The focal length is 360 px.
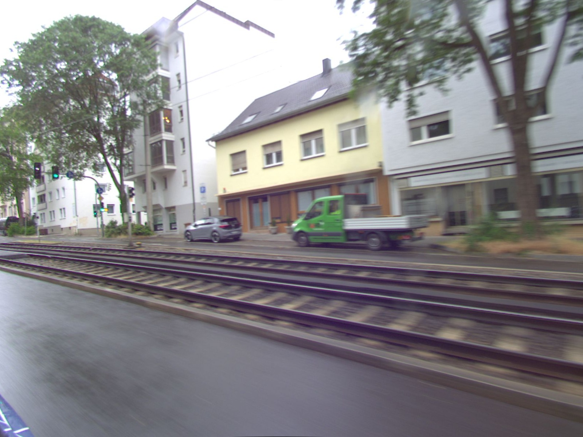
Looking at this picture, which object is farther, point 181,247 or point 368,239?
point 181,247

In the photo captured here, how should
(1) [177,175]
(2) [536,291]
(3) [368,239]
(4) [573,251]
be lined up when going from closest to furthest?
(2) [536,291], (4) [573,251], (3) [368,239], (1) [177,175]

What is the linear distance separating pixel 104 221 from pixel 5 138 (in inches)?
613

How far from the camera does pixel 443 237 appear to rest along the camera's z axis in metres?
17.0

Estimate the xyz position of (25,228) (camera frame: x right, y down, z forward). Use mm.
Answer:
(-37270, 1361, 49817)

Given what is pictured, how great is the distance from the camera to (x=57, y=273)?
10.7 meters

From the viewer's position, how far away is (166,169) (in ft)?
101

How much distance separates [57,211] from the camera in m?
50.7

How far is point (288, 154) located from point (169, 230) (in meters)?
15.6

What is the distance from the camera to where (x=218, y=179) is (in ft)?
105

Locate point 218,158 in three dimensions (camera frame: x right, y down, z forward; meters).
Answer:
(-5.60, -4.50, 27.78)

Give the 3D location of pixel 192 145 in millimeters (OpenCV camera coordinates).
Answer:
(-8230, -5902, 30023)

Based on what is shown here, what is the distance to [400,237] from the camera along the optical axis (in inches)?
551

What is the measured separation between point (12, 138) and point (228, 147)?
36656 mm

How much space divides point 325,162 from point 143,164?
64.1ft

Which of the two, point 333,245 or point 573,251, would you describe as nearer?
point 573,251

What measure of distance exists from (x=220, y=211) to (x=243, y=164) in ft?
13.1

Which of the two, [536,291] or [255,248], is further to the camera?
[255,248]

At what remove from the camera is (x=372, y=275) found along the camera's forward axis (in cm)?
906

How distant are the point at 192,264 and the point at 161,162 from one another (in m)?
22.0

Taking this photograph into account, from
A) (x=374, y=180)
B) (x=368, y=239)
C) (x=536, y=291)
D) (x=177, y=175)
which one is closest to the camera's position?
(x=536, y=291)

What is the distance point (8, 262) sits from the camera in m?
14.2

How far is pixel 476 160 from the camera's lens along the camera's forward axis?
16184 mm
